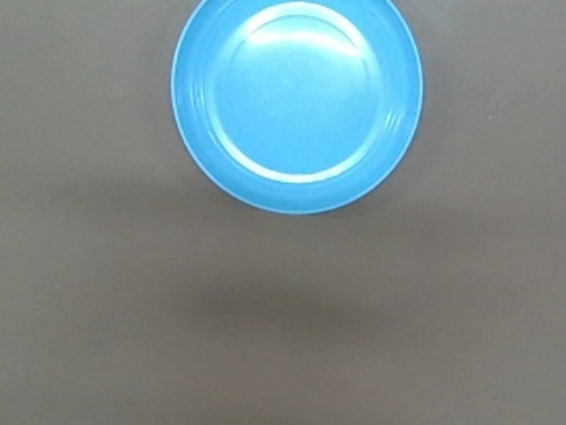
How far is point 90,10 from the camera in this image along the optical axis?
1.677ft

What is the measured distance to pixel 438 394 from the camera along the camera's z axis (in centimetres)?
57.3

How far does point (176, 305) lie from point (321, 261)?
135 millimetres

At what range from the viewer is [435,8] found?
502 mm

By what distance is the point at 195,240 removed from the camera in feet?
1.801

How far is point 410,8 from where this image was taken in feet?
1.649

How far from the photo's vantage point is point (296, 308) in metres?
0.559

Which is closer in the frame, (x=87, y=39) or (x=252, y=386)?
(x=87, y=39)

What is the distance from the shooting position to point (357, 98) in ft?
1.687

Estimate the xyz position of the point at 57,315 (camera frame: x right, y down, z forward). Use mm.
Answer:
(-201, 92, 568)

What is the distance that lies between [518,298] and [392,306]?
0.367ft

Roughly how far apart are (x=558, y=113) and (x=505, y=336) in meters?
0.201

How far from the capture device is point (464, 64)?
0.510 meters

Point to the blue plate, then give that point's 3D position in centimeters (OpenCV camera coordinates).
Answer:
(298, 88), at (1.3, -10.0, 51.5)

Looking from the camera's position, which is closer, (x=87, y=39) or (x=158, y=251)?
(x=87, y=39)

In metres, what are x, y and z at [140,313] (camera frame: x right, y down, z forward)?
(-0.126, 0.090, 0.565)

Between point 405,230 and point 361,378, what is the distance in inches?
5.66
